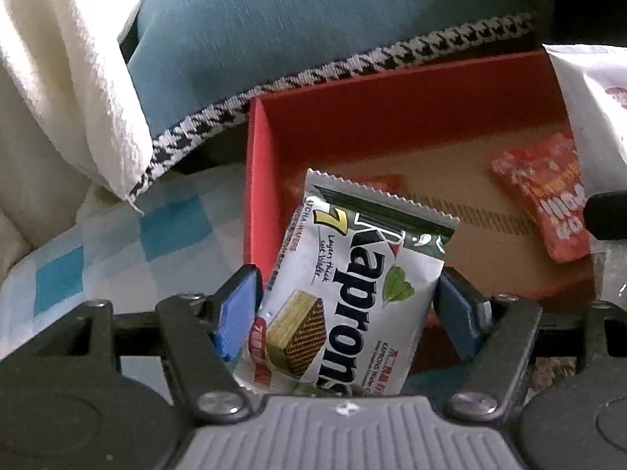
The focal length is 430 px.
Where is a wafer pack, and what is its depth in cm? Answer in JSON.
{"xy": [341, 317], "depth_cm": 13.5}
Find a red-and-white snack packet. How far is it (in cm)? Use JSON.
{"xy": [541, 175], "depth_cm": 27.9}
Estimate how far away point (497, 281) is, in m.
0.25
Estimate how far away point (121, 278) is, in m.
0.28
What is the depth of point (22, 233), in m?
0.32
